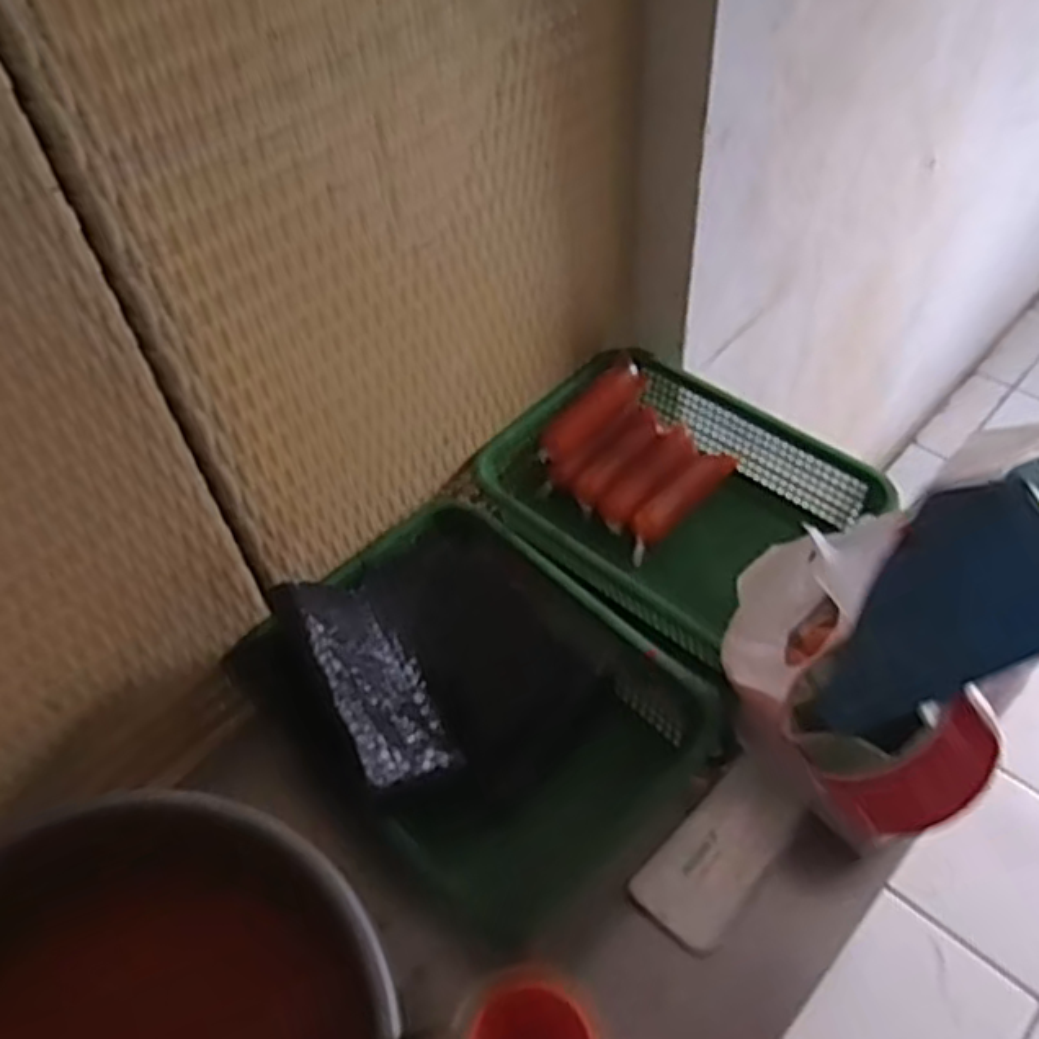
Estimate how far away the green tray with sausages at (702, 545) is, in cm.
94.9
